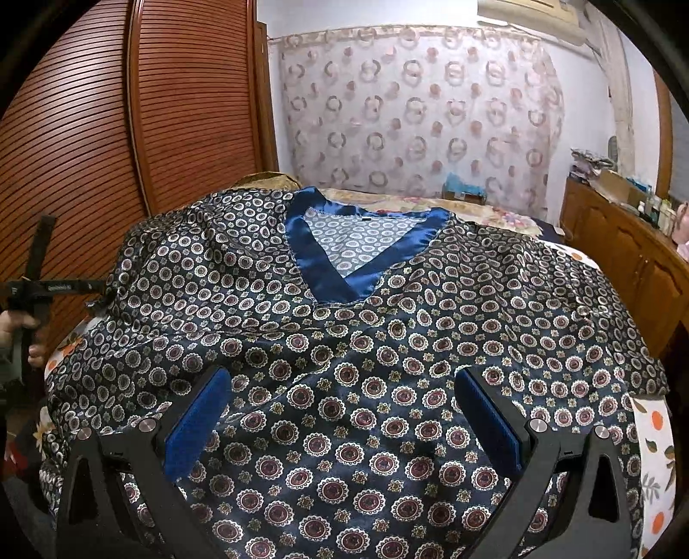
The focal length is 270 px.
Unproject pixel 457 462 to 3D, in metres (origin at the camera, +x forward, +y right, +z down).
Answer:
(0.107, 0.059, 0.086)

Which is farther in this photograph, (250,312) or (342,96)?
(342,96)

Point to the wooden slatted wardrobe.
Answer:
(86, 151)

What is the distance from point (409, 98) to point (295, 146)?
1036 millimetres

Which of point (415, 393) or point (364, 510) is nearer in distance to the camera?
point (364, 510)

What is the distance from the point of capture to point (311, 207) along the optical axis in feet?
1.289

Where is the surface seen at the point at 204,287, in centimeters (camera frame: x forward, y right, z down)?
(25.2, -14.3, -0.7)

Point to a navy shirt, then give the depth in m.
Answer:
(387, 343), 0.180 m

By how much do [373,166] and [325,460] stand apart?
2.105 meters

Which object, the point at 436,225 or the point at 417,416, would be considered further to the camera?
the point at 436,225

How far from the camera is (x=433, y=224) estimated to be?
0.350 metres

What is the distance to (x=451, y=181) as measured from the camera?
67.03 inches

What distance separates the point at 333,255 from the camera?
1.003 ft

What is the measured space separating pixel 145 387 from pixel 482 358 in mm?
250

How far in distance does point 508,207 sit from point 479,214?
879 millimetres

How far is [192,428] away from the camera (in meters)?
0.073

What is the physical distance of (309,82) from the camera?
165.0 cm

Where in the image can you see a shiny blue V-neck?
(345,275)

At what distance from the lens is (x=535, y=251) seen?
0.272 metres

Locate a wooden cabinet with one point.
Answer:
(625, 258)

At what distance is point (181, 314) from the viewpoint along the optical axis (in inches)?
8.89
